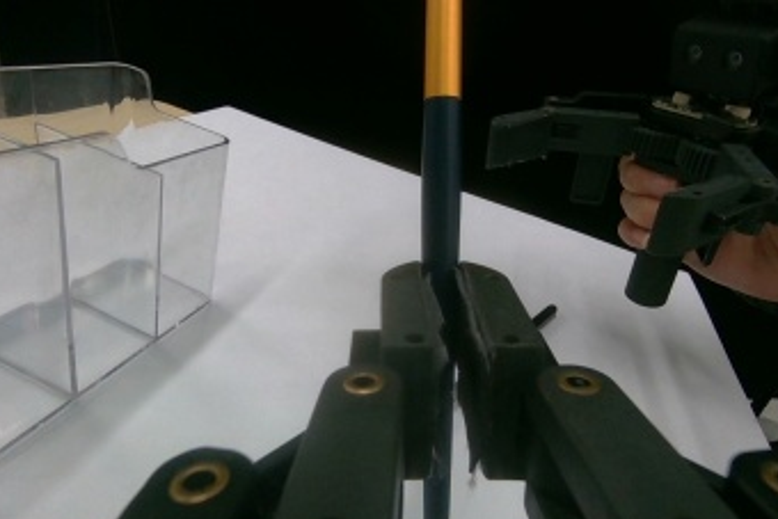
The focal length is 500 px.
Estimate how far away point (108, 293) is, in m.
0.176
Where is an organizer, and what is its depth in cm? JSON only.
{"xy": [65, 179], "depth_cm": 13.9}
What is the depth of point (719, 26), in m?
0.221
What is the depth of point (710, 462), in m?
0.249
